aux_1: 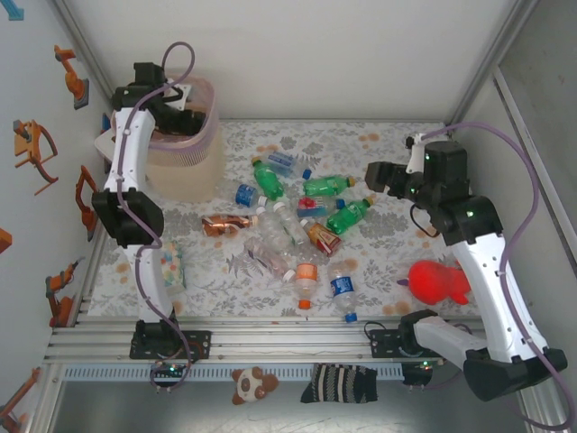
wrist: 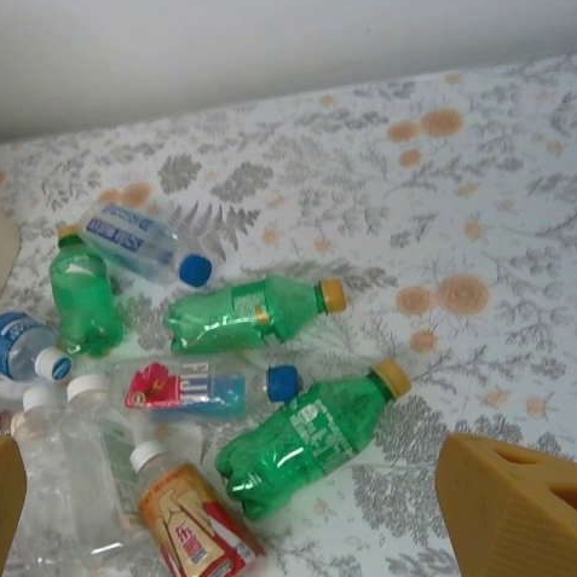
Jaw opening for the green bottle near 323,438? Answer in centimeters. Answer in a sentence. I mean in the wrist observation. Width-wise, the green bottle near 323,438 comes in at 6 cm.
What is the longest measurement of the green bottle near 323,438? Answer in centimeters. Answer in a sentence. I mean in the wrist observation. The length of the green bottle near 323,438 is about 16 cm.
